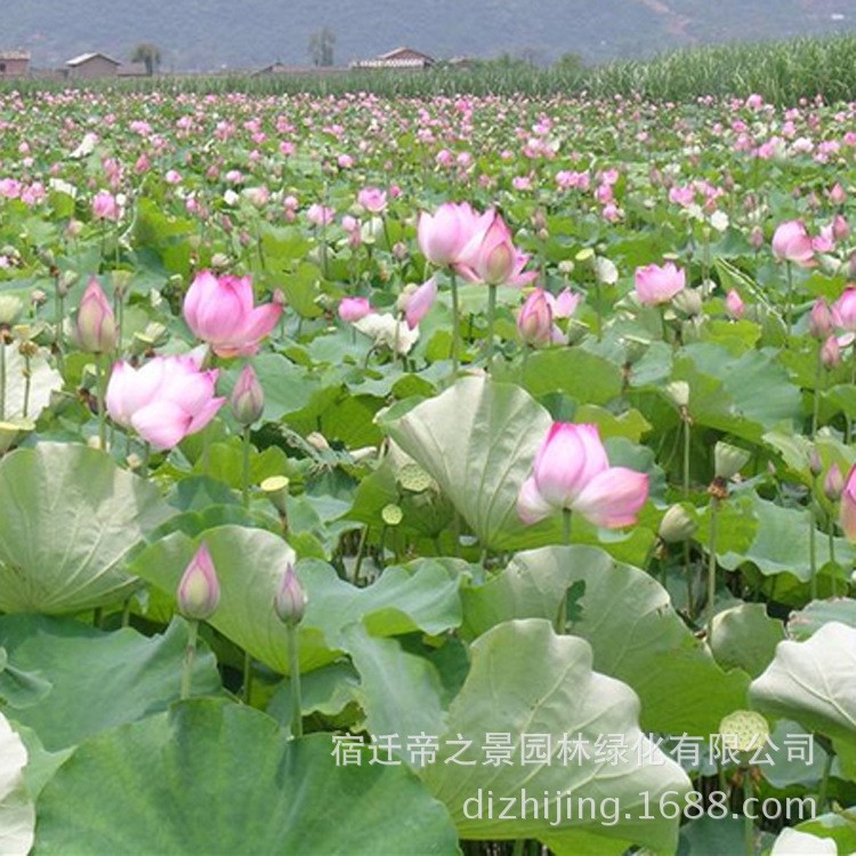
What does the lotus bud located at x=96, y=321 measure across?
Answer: 0.06 m.
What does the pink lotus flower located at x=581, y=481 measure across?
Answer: 0.17 m.
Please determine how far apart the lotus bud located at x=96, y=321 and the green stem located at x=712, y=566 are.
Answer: 1.13 m.
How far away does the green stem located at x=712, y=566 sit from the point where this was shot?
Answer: 3.54 m.
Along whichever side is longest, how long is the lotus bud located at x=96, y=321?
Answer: 0.13 m.
